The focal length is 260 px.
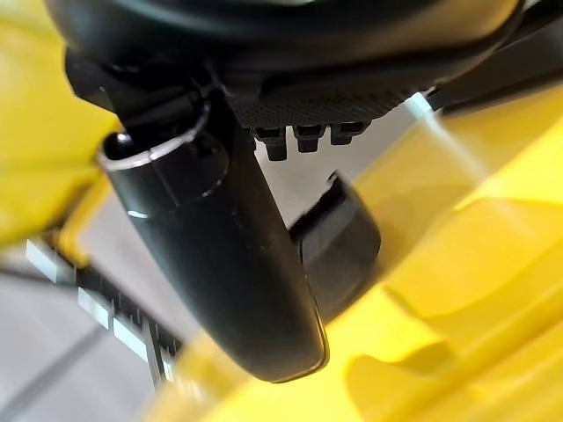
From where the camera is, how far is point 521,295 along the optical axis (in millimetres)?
95

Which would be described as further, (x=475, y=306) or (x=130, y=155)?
(x=475, y=306)

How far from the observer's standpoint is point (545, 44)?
165 millimetres

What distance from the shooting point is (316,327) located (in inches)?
3.25

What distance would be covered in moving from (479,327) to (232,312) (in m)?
0.093

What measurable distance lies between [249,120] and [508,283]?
112 millimetres

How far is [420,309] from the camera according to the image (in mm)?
125

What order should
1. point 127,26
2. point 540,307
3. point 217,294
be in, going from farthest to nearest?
1. point 540,307
2. point 217,294
3. point 127,26

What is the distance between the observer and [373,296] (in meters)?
0.155

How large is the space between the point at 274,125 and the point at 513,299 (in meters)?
0.105

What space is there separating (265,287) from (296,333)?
2.0cm

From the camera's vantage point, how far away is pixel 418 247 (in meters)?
0.158

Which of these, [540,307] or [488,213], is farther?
[488,213]

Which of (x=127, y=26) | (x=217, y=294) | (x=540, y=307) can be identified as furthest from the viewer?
(x=540, y=307)

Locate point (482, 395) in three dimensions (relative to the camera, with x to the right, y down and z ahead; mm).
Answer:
(66, 58, 87)

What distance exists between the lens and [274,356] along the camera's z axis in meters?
0.076

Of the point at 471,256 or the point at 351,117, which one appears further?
the point at 471,256

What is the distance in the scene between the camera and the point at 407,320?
12.6cm

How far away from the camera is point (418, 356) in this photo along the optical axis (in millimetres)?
110

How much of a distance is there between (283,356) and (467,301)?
8.3cm

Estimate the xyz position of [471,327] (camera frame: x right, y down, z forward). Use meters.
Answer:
(0.072, 0.041, 0.101)

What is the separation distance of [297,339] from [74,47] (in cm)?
8.2

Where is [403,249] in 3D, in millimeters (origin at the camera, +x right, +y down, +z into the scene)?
(77, 19, 168)
